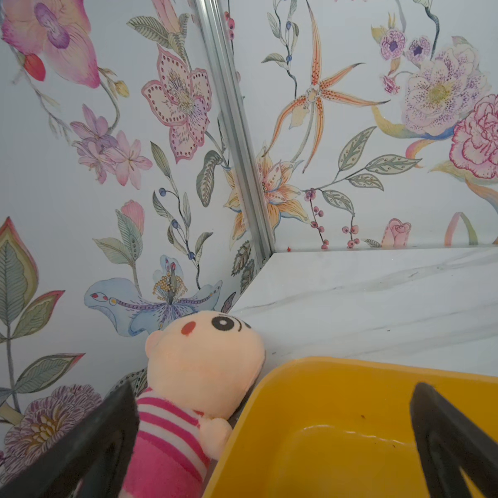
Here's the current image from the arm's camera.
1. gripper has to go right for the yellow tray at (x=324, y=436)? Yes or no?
yes
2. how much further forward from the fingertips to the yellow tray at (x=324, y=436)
around 82 millimetres
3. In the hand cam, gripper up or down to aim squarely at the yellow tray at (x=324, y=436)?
down
